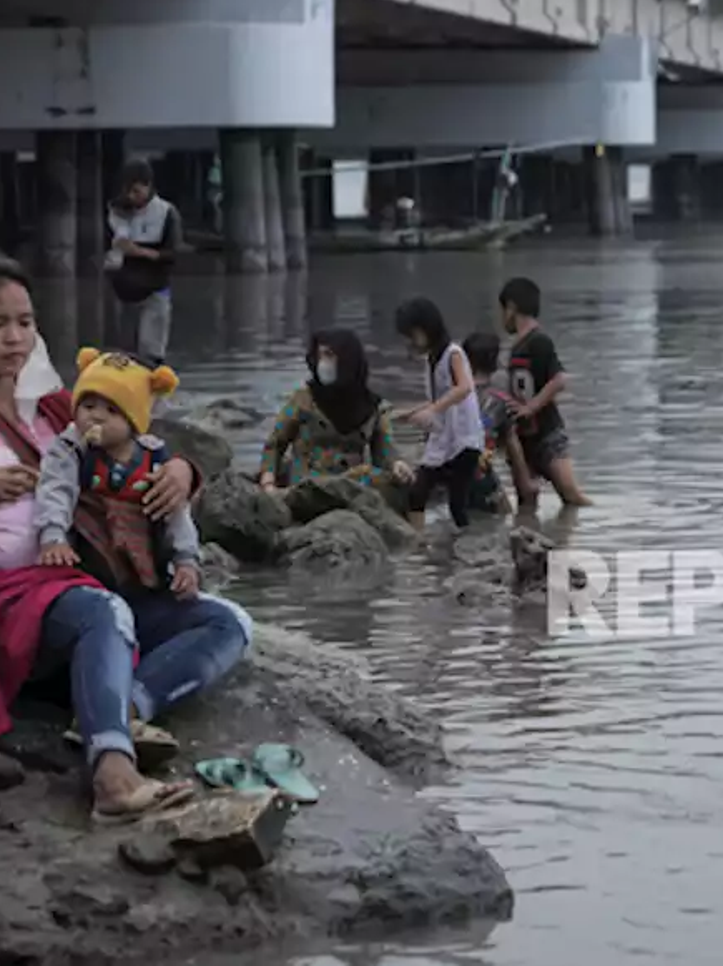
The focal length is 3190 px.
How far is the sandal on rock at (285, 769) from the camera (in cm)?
823.4
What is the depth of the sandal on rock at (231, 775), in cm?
815.6
